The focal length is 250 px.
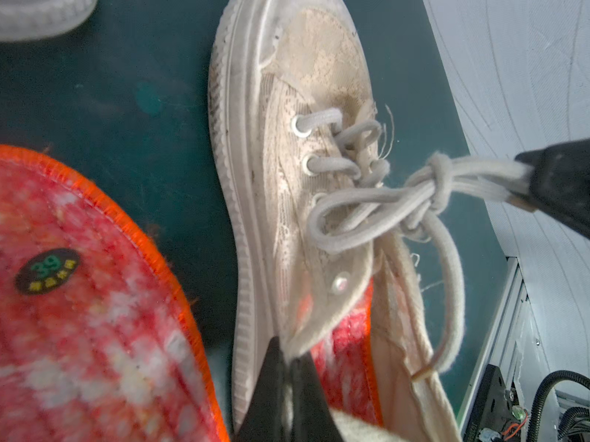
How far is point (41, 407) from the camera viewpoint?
7.7 centimetres

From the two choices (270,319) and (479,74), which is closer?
(270,319)

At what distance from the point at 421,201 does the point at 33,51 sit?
154 millimetres

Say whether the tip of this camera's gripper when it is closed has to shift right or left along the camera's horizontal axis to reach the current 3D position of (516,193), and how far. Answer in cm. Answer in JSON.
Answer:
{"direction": "right", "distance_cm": 8.0}

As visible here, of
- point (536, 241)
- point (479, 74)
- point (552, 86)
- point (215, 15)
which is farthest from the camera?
point (536, 241)

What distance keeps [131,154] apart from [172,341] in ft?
0.255

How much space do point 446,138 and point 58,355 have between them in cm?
38.7

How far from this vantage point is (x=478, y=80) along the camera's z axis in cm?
36.6

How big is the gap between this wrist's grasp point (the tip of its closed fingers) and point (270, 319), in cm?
1.5

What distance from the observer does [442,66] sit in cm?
33.8

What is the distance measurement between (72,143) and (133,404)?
9.6cm

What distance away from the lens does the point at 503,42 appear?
33.3cm

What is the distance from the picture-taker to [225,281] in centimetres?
12.8

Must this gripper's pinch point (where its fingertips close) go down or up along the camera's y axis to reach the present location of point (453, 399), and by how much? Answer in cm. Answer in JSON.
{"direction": "down", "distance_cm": 11.9}

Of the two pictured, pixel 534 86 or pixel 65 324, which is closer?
pixel 65 324

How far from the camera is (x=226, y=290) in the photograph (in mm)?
128

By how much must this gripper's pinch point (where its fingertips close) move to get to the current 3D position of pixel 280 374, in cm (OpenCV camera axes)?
(-0.2, -0.5, -2.0)

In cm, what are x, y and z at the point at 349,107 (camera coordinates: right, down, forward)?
(3.1, -6.1, 14.3)

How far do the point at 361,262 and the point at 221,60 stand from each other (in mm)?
109

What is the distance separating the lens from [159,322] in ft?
0.328

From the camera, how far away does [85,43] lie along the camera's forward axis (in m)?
0.100

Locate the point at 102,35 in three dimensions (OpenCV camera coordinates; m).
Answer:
(-0.084, -0.076, 0.104)

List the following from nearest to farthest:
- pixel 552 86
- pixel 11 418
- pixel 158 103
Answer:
pixel 11 418 < pixel 158 103 < pixel 552 86

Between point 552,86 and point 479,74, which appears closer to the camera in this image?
point 552,86

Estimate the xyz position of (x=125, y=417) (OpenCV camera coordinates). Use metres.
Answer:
(-0.061, 0.066, 0.088)

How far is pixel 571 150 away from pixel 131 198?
160 mm

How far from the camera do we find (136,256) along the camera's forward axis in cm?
10.1
